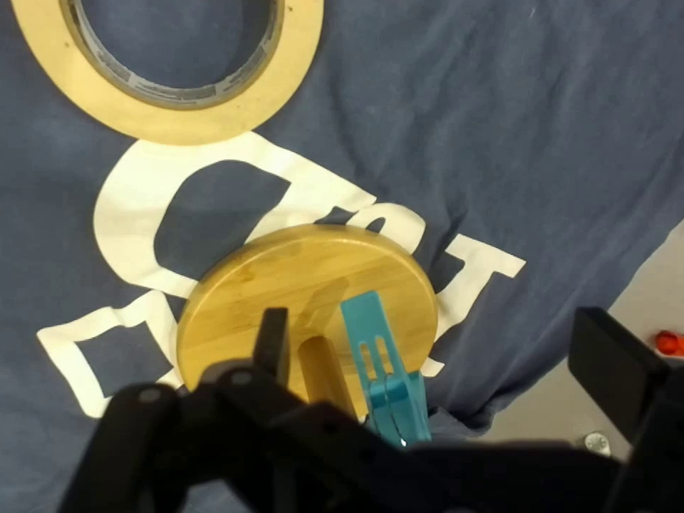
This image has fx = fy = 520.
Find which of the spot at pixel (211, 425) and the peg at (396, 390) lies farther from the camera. the peg at (396, 390)
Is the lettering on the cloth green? No, it's cream-white.
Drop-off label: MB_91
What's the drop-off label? MB_91
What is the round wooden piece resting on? Dark blue fabric with printed lettering.
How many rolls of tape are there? There is one roll of tape.
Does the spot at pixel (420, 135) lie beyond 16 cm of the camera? yep
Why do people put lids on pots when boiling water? A lid traps heat, so the water boils faster.
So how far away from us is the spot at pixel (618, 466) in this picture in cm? roughly 8.9 cm
